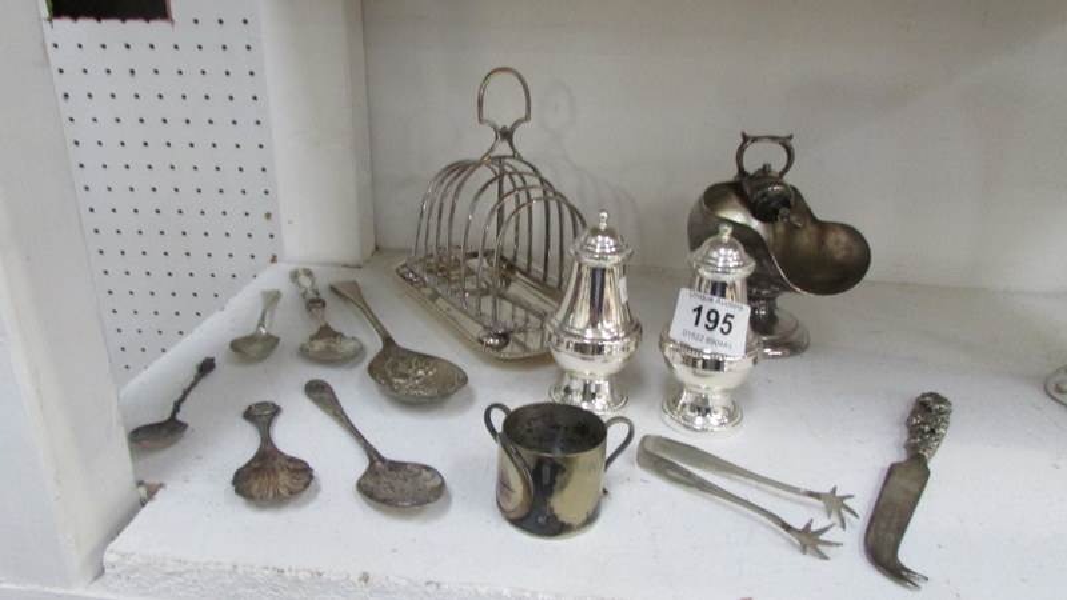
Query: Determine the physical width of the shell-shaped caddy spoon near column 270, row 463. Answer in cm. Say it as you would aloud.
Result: Four centimetres
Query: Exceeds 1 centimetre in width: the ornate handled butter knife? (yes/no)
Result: Yes
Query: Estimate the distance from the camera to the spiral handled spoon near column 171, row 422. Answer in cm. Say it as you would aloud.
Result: Sixty-nine centimetres
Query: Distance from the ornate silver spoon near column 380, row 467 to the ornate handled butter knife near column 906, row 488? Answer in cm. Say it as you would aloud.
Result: Thirty-one centimetres
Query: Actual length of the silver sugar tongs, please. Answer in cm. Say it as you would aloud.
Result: Thirteen centimetres
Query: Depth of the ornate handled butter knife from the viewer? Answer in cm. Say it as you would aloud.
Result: Sixty-five centimetres
